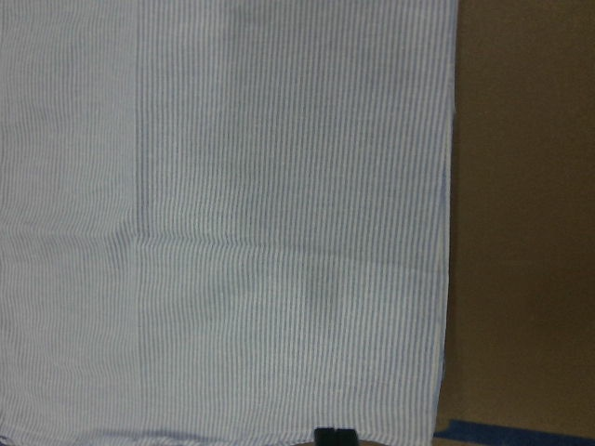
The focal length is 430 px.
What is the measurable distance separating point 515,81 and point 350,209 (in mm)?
88

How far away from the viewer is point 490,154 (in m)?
0.185

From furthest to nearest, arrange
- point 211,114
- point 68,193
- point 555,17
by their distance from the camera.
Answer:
point 68,193
point 211,114
point 555,17

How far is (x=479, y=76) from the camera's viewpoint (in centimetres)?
18.4

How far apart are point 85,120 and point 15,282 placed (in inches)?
4.29

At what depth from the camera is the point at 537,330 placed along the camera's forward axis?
7.28 inches

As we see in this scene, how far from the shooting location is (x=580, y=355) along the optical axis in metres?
0.181

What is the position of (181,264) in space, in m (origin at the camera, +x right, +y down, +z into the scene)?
(-0.062, 0.023, 0.227)

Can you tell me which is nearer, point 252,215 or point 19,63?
point 252,215

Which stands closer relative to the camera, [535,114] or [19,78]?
[535,114]

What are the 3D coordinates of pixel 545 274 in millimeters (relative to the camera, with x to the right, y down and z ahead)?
(105, 23, 182)

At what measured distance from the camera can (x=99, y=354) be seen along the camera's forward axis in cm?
24.6

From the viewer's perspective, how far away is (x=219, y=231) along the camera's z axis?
0.220 m

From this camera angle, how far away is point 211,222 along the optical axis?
0.221 m

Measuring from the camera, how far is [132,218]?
0.233m

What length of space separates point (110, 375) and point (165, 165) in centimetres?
12.5

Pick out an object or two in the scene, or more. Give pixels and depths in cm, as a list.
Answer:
- striped cloth [233, 231]: 21.8 cm

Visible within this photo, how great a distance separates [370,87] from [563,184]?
0.300ft
